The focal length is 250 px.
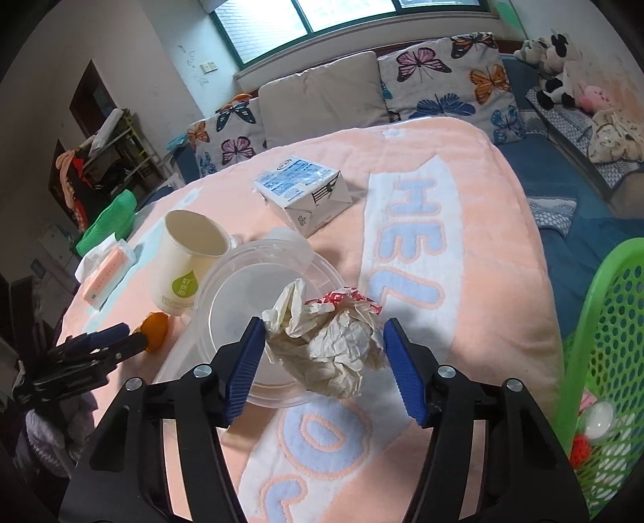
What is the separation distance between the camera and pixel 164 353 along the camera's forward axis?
205mm

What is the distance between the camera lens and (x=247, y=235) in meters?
0.28

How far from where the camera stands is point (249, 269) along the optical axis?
0.15 meters

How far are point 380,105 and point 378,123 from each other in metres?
0.08

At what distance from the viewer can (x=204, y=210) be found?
15.96 inches

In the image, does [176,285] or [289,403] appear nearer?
[289,403]

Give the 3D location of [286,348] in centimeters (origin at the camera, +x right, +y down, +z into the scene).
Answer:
(-1.8, 4.3, 11.4)

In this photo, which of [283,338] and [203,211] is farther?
[203,211]

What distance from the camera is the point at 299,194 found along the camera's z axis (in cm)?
21.3

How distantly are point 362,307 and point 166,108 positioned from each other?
6.313 ft

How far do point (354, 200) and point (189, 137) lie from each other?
1377 mm

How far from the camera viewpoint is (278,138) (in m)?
1.04

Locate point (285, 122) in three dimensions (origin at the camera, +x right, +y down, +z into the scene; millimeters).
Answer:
(-172, -614, 984)

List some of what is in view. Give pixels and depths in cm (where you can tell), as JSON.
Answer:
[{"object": "milk carton", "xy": [304, 193], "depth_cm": 21.2}, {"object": "crumpled paper", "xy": [326, 346], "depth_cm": 11.0}, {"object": "green basket", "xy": [604, 342]}, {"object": "clear plastic lid", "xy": [258, 306]}]

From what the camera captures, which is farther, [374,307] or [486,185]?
[486,185]

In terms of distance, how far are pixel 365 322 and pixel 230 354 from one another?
6.4cm

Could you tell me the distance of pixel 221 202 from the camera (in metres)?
0.39

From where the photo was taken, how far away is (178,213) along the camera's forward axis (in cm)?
19.9
